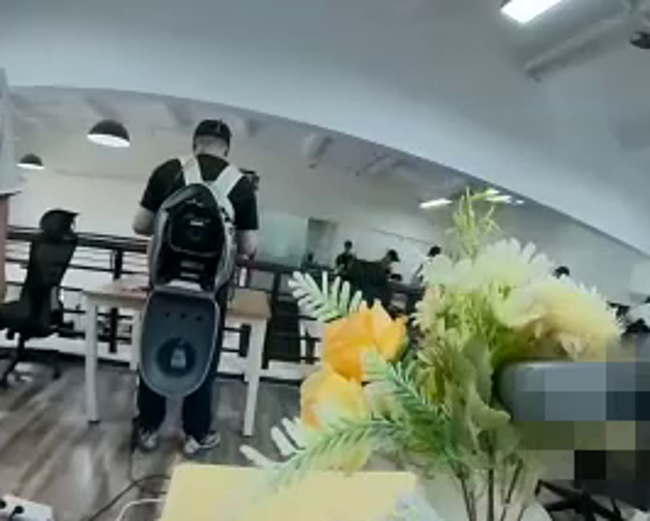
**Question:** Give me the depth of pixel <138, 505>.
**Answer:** I'd say 4.5 feet.

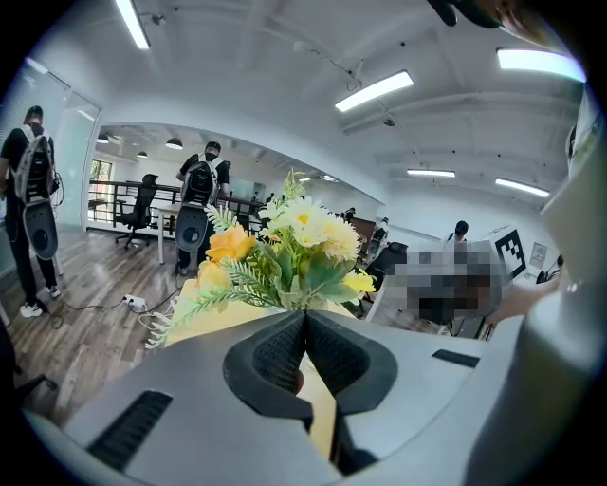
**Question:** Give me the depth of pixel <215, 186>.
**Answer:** I'd say 4.3 feet.

